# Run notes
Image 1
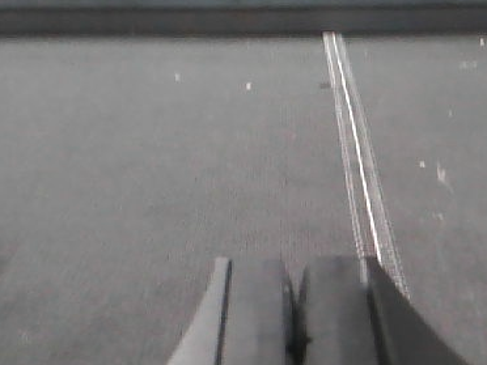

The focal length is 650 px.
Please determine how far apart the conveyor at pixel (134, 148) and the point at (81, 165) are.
0.051m
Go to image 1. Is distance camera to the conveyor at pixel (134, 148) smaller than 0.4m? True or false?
False
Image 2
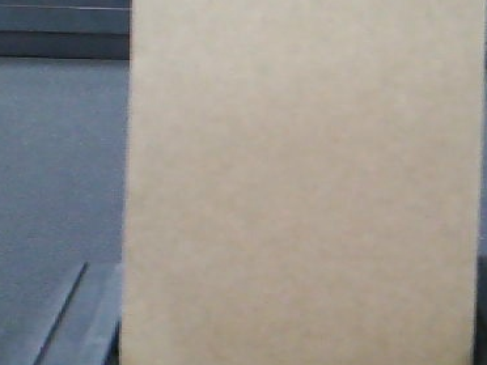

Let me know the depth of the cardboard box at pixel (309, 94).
0.089m
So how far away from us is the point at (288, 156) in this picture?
0.090m
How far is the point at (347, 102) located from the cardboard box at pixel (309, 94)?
0.005m
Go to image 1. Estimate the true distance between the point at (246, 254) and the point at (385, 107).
0.288m
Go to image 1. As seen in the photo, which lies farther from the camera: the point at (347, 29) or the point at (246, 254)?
The point at (347, 29)
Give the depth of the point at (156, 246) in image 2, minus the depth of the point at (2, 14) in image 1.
-0.810m
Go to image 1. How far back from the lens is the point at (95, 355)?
0.377m
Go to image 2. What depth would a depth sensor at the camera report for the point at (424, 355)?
0.091m
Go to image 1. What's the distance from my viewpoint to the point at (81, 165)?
0.582m
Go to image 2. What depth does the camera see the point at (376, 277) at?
0.091m
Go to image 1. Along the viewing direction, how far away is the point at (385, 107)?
0.668m
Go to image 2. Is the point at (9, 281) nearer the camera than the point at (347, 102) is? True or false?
False
